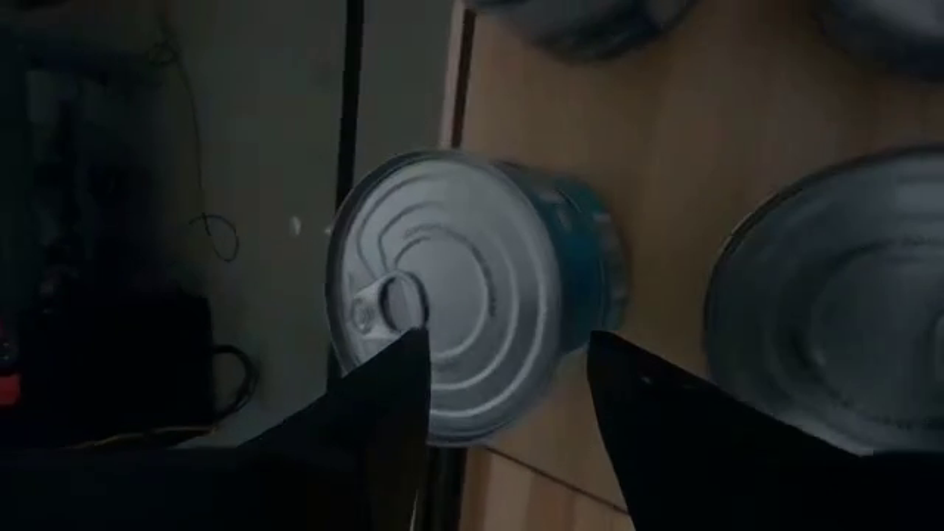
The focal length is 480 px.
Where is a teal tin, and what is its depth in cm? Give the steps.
Location: (457, 310)
Edge pixels: (367, 178), (553, 369)
Size in pixels = sqrt((553 - 367)**2 + (369 - 178)**2) = 267 px
True size ~ 7.7 cm
Depth = focal length * true size / size in pixels = 480 * 7.7 / 267 = 13.8 cm
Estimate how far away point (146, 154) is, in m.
2.175
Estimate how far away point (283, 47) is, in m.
1.607
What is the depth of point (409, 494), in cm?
8.6
